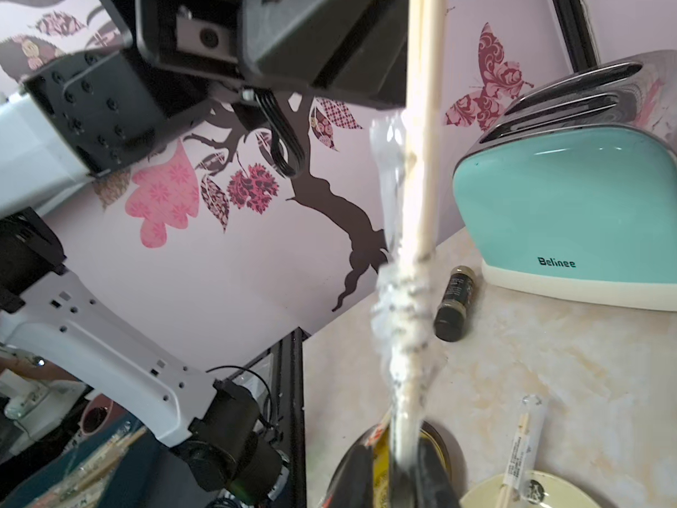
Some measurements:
**Question:** Going by the picture alone, is the teal toaster up or down from the small dark bottle? One word.
**Answer:** Up.

**Question:** Does the small dark bottle have to shift right or left so it's in the horizontal middle of the photo?
**Answer:** Left.

**Question:** Toward the small dark bottle: must the teal toaster shift left or right in the frame?
**Answer:** Left.

